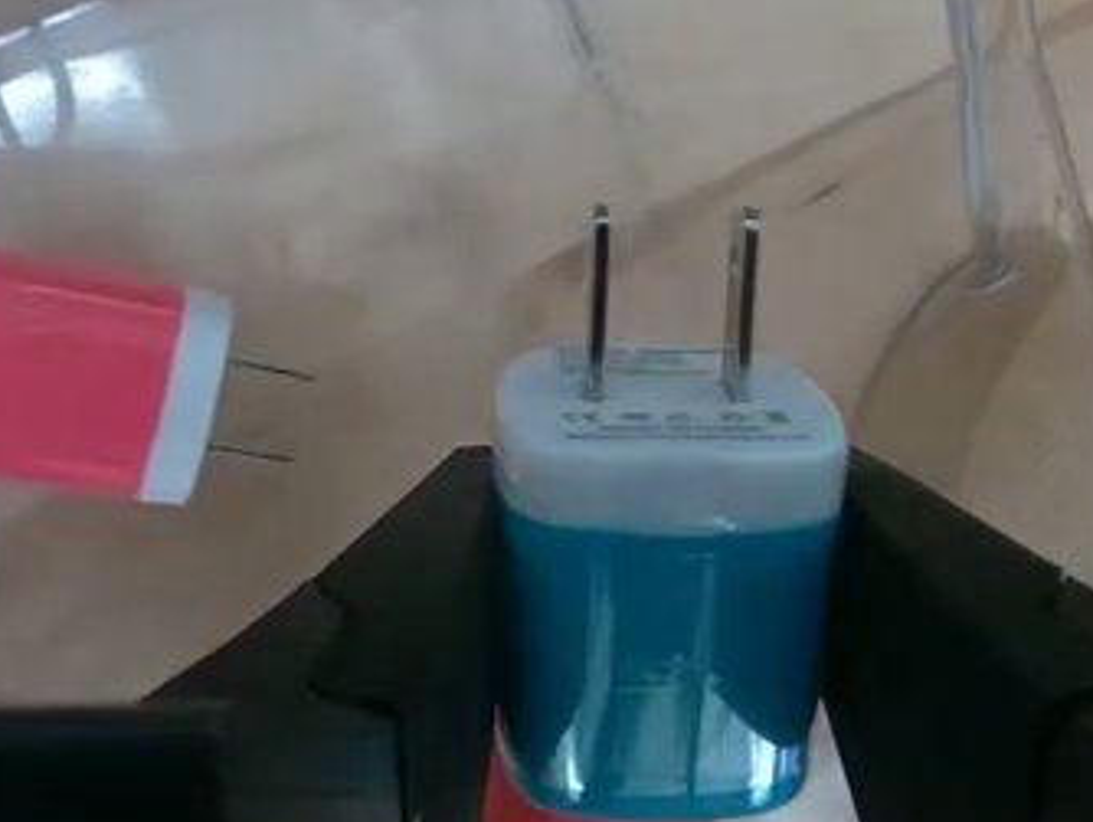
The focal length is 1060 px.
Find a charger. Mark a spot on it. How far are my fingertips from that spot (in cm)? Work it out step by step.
Where the fingertips would meet: at (662, 494), depth ≈ 11.0 cm
Charger: at (669, 443), depth ≈ 8.4 cm
Ahead = object depth − fingertip depth = 8.4 − 11.0 = -2.6 cm
Right of the fingertips ≈ -0.2 cm
Down from the fingertips ≈ -0.8 cm
Total distance = √(ahead² + right² + down²) = √((-2.6)² + (-0.2)² + (-0.8)²) = 2.7 cm
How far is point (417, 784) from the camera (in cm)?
6.4
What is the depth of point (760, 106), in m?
0.22
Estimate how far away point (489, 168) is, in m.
0.19
